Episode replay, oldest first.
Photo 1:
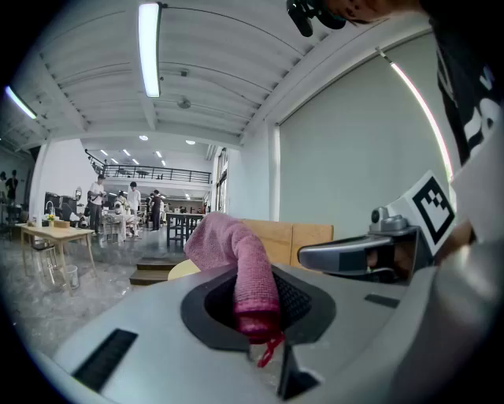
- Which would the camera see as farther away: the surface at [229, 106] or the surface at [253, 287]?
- the surface at [229, 106]
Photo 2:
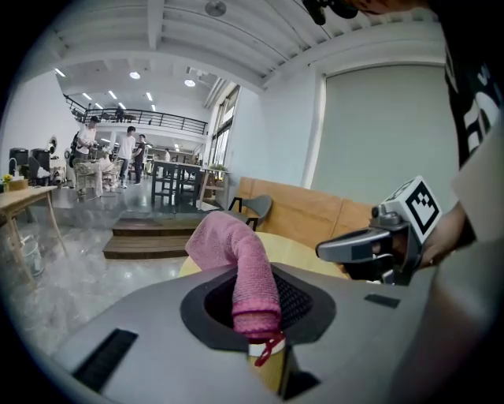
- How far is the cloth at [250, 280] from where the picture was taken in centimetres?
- ~7 cm
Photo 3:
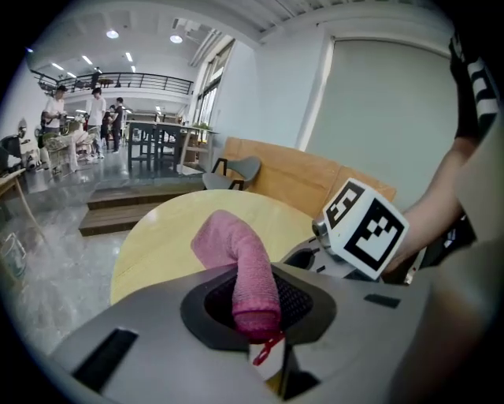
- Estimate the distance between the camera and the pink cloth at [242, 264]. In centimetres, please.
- ~8 cm
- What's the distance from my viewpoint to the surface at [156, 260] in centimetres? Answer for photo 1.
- ~169 cm
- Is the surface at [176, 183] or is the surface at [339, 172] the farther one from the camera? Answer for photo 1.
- the surface at [176, 183]
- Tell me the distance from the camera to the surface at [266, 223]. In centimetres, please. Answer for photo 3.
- ~36 cm
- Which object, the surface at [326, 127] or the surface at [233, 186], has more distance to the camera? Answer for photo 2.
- the surface at [233, 186]
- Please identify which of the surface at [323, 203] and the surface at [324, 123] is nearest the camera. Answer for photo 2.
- the surface at [323, 203]
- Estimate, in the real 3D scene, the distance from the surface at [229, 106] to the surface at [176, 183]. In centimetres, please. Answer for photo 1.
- ~429 cm
